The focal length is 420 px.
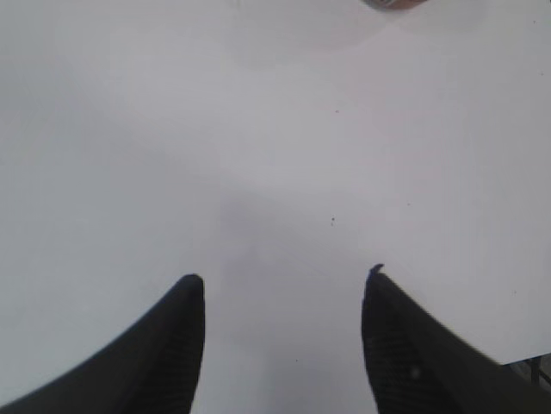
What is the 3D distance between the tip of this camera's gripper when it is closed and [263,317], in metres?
0.155

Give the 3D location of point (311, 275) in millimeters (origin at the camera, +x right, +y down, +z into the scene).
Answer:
(23, 53, 269)

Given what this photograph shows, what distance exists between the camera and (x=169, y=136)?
0.243 m

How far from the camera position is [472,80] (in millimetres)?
268

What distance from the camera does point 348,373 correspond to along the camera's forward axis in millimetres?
283

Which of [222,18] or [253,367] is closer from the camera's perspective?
[222,18]

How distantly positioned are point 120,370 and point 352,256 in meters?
0.213

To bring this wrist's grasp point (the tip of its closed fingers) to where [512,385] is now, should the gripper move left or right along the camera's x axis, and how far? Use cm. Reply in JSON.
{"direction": "right", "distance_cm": 3.6}

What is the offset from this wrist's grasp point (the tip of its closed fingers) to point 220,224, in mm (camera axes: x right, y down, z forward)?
(-35, -12, 135)

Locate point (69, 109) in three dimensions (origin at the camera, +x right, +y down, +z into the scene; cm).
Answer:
(-11.3, -4.6, 23.3)

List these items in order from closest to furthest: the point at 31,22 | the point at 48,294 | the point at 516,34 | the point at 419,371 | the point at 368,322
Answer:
the point at 419,371 → the point at 368,322 → the point at 31,22 → the point at 48,294 → the point at 516,34

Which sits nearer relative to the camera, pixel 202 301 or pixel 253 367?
pixel 202 301

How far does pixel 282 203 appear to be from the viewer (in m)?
0.260

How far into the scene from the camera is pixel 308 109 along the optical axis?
0.254 m

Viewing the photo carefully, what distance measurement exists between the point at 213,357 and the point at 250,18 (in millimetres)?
205

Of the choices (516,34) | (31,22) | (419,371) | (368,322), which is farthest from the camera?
(516,34)

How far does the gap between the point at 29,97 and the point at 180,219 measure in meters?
0.103

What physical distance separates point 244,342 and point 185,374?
17.7 centimetres

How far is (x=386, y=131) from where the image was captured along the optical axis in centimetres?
26.4

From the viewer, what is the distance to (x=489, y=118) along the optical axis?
0.273 meters

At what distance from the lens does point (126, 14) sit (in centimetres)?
23.1

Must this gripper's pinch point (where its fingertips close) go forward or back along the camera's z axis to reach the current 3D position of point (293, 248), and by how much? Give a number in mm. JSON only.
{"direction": "forward", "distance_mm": 144}

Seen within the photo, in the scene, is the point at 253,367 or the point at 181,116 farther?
the point at 253,367

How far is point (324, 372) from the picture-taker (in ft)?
0.917

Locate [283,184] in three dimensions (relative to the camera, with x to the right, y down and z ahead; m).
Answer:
(0.005, -0.005, 0.258)

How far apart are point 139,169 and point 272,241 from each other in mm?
89

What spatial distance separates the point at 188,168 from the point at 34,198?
0.280 ft
